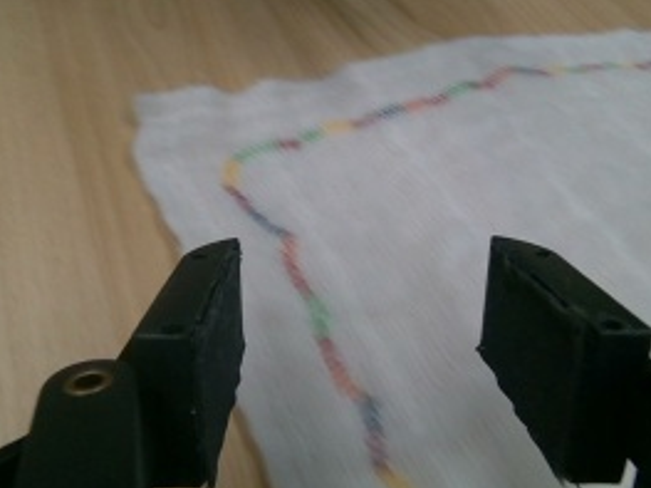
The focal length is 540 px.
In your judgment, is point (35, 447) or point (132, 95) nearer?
point (35, 447)

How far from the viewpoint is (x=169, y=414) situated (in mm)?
71

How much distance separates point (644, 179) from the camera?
210mm

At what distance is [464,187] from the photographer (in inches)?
7.67

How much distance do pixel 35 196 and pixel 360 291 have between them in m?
0.104

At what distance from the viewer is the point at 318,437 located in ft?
0.460

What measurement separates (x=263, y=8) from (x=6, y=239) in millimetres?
143

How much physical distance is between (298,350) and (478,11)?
0.194 metres

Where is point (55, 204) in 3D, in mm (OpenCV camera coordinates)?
(-83, -12, 165)

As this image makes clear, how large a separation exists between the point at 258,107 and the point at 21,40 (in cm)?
9.4

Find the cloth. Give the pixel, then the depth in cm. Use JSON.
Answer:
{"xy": [563, 167], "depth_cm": 20.8}

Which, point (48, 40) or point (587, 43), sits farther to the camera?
point (587, 43)

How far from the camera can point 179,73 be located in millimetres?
204

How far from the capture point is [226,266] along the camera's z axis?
92 mm

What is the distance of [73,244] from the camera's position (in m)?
0.158

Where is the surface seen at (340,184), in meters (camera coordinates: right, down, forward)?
(0.005, -0.021, 0.187)

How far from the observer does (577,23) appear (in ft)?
0.872

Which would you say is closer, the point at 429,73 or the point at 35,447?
the point at 35,447
